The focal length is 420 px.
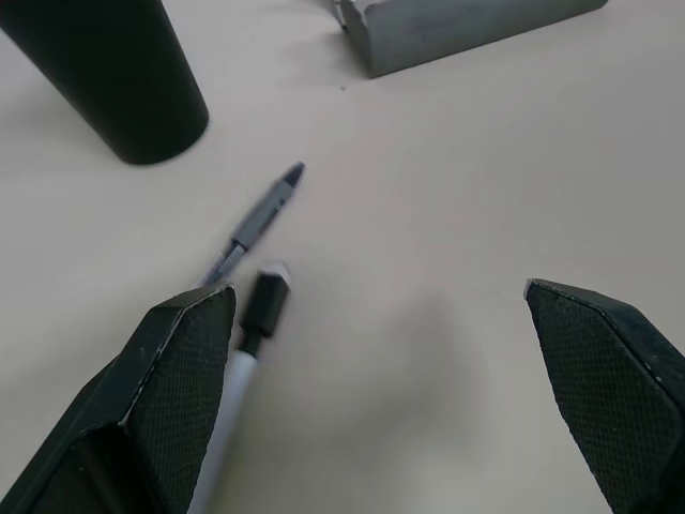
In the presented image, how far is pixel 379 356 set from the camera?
149 mm

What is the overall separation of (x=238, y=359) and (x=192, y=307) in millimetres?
86

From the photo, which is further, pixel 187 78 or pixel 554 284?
pixel 187 78

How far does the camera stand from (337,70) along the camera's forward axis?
26.8cm

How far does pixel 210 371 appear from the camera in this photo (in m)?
0.08

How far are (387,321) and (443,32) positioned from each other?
0.18m

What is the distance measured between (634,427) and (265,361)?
12.1cm

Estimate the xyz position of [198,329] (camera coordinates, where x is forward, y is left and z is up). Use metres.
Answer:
(0.079, 0.028, -0.014)

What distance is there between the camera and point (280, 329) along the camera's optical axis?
0.17 metres

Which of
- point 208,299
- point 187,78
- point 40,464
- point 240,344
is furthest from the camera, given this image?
point 187,78

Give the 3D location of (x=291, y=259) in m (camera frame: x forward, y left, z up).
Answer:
(0.185, 0.024, -0.001)

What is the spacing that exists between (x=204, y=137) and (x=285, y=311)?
0.449 ft

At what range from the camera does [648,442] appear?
62 mm

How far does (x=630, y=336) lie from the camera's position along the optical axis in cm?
6.8

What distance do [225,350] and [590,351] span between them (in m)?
0.07

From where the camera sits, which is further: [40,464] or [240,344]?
[240,344]

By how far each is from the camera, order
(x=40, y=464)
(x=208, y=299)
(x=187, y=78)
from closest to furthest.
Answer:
(x=40, y=464) < (x=208, y=299) < (x=187, y=78)

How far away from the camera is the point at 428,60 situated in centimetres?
25.6

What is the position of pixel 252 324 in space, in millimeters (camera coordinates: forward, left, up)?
(162, 37, -26)

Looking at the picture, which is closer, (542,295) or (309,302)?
(542,295)

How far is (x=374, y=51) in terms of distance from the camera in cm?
24.3

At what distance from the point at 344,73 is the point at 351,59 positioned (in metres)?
0.01

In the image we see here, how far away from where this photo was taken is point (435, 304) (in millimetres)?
155
